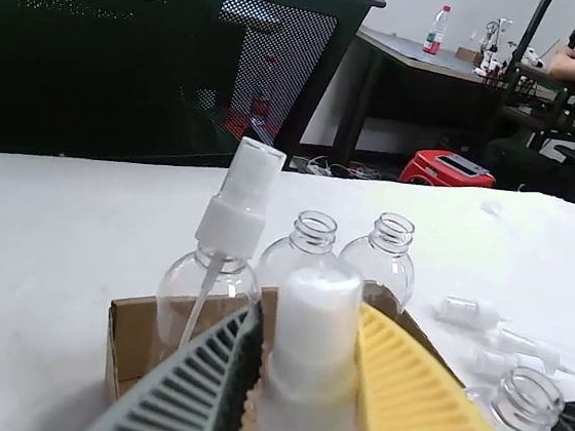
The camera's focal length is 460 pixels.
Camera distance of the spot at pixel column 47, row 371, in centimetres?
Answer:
Around 25.0 centimetres.
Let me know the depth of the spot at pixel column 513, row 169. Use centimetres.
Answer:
Approximately 176.2 centimetres.
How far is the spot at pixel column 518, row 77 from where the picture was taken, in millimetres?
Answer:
Somewhere near 1908 millimetres.
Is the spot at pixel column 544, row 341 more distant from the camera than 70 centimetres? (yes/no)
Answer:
no
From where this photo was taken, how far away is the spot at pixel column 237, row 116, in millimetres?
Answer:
Depth: 670 millimetres.
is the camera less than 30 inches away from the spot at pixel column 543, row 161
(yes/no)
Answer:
no
